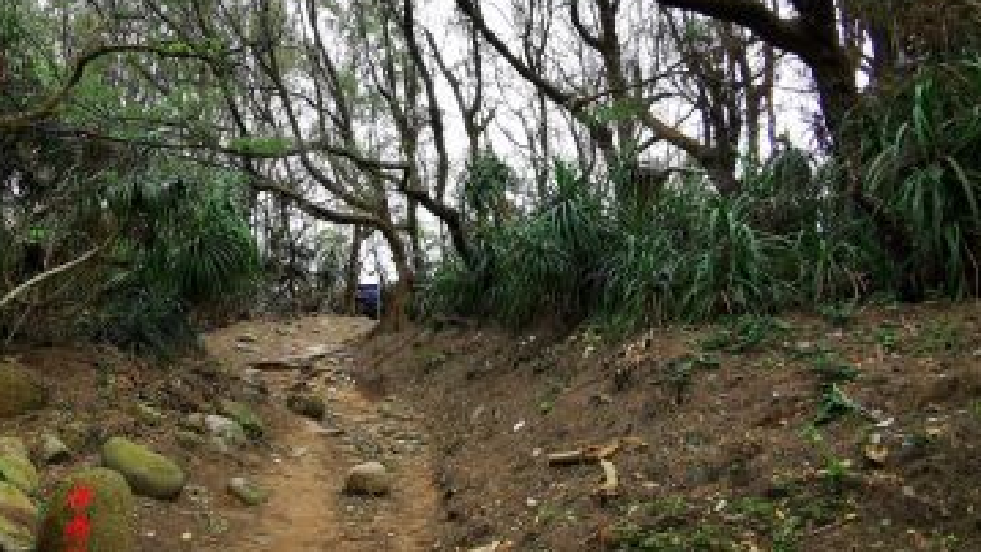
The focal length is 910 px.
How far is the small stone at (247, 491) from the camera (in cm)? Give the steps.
Opposite edges: (227, 482), (264, 501)
Actual size ≈ 23.3 cm
Size in pixels = sqrt((264 - 227)^2 + (501 - 482)^2) = 42 px
Distance from the camera = focal length * actual size / size in pixels = 910 * 23.3 / 42 = 504.8 cm
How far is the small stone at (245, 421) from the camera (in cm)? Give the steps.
Opposite edges: (224, 399), (263, 436)
Actual size ≈ 37.7 cm
Size in pixels = sqrt((263 - 224)^2 + (436 - 399)^2) = 54 px
Distance from the camera = focal length * actual size / size in pixels = 910 * 37.7 / 54 = 635.3 cm
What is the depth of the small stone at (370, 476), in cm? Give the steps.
Opposite edges: (343, 479), (391, 479)
Actual size ≈ 28.6 cm
Size in pixels = 391 - 343 = 48 px
Distance from the camera = focal length * actual size / size in pixels = 910 * 28.6 / 48 = 542.2 cm
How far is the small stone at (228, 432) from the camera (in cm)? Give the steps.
Opposite edges: (205, 432), (245, 432)
Actual size ≈ 26.2 cm
Size in pixels = 245 - 205 = 40 px
Distance from the camera = focal length * actual size / size in pixels = 910 * 26.2 / 40 = 596.0 cm
